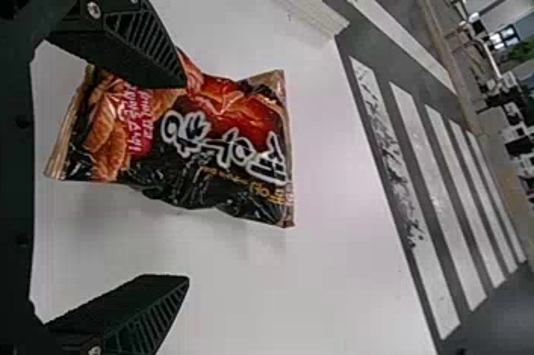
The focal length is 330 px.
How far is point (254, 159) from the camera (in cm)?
29.1
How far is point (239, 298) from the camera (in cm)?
28.9
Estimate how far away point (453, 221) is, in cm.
319.9
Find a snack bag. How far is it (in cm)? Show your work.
Location: (191, 144)
Edges: (70, 106), (289, 151)
Apparent size = sqrt((289 - 70)^2 + (151 - 106)^2) = 224 px
Real size: about 17.1 cm
Depth = focal length * real size / apparent size = 330 * 17.1 / 224 = 25.2 cm
